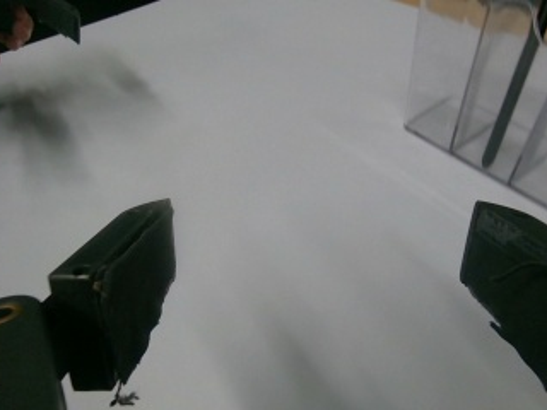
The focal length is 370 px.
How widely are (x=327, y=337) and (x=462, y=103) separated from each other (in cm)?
15.6

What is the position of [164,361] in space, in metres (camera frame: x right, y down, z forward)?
(-0.052, 0.075, 0.179)

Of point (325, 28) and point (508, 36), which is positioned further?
point (325, 28)

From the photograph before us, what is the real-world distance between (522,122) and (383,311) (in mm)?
124

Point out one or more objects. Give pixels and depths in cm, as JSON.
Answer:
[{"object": "stick", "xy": [511, 87], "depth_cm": 18.7}]

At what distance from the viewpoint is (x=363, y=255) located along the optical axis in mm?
202

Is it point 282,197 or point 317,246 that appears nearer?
point 317,246

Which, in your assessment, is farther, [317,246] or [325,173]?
[325,173]

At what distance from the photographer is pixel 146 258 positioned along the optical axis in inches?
3.06

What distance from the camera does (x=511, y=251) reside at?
7.7cm

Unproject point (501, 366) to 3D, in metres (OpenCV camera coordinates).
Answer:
(0.098, 0.069, 0.156)

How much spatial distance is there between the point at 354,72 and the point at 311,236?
18.6cm

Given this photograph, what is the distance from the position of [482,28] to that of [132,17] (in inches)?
18.11

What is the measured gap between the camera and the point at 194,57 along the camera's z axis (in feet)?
1.292

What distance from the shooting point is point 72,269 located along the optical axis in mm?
65

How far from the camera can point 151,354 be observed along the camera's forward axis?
18.2 cm

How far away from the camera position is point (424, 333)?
0.556ft

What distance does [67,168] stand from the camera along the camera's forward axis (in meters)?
0.294
